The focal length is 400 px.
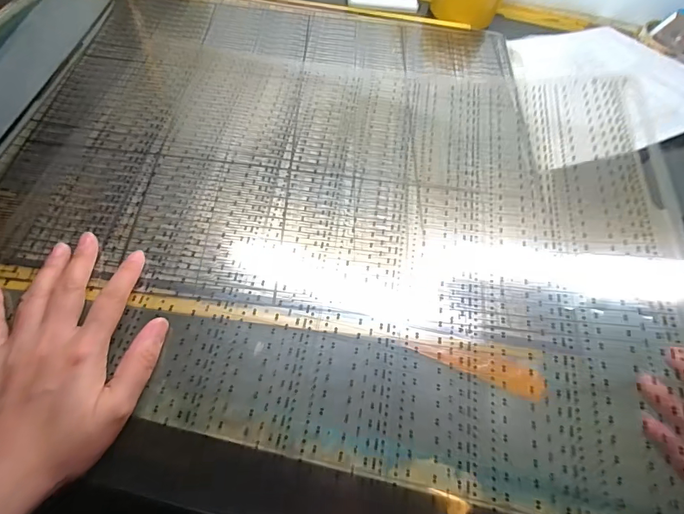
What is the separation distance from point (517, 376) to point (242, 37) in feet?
1.499

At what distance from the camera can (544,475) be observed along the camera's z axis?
0.269 m

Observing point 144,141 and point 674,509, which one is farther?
point 144,141

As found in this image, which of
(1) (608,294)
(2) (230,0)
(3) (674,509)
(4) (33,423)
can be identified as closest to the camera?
(4) (33,423)

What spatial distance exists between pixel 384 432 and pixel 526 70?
471 mm

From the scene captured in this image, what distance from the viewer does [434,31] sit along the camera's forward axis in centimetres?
53.2

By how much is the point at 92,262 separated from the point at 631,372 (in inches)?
15.02

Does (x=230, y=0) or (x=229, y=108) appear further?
(x=230, y=0)

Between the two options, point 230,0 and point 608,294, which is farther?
point 230,0

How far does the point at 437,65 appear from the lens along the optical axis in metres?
0.489

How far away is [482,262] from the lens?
1.106ft

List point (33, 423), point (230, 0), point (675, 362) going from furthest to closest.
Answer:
point (230, 0) → point (675, 362) → point (33, 423)

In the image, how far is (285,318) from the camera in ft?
0.966

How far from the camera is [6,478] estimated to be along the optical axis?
0.198 meters

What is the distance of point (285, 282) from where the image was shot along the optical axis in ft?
1.008

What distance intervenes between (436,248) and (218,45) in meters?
0.348

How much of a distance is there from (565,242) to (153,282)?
32.6 centimetres

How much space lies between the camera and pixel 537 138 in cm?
38.7

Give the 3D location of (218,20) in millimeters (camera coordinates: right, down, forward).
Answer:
(-157, -299, 470)

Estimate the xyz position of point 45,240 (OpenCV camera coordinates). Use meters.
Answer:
(-0.235, -0.013, 0.293)

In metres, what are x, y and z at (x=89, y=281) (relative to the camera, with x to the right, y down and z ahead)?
(-0.188, 0.018, 0.279)

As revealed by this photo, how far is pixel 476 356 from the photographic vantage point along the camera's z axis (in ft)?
0.998

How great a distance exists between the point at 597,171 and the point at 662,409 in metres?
0.193
